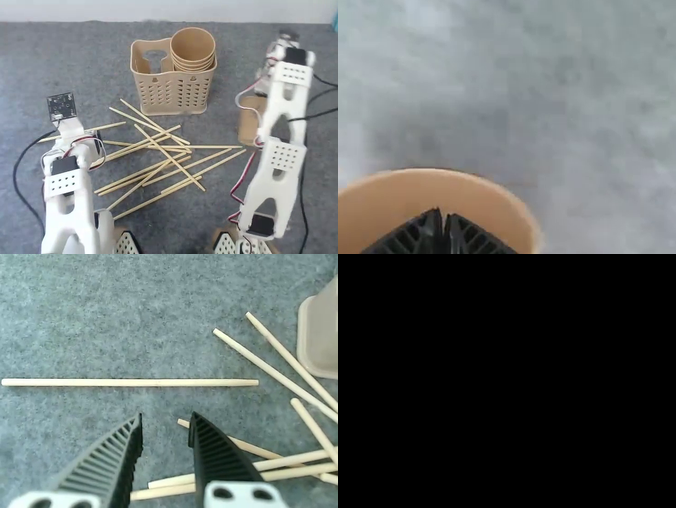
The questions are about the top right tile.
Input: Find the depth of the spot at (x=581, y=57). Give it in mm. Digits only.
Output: 158
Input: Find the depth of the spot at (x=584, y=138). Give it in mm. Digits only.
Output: 165
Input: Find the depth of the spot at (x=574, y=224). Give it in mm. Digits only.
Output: 172
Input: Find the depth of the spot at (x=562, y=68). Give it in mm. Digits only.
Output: 159
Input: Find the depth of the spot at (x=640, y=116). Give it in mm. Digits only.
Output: 164
